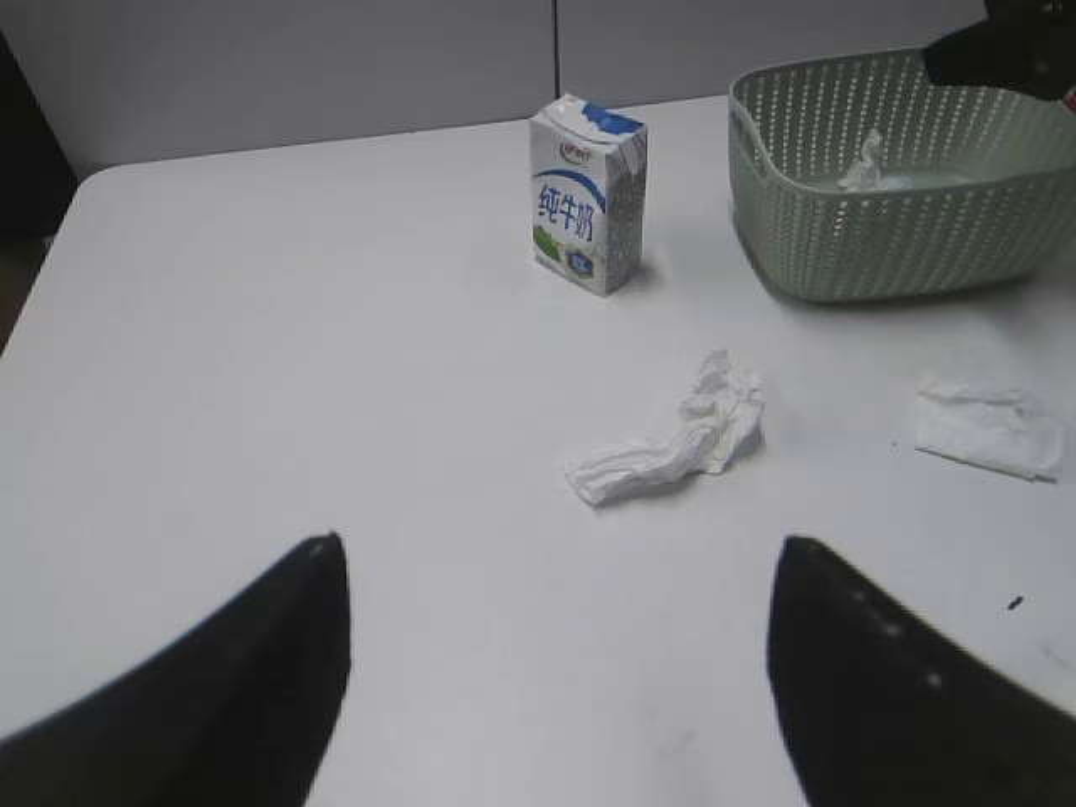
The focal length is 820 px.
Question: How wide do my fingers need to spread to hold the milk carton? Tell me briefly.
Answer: 2.7 in or so.

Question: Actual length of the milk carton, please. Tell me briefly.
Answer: It comes to about 4.6 in.

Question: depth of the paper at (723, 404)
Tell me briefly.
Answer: Close to 17.1 in.

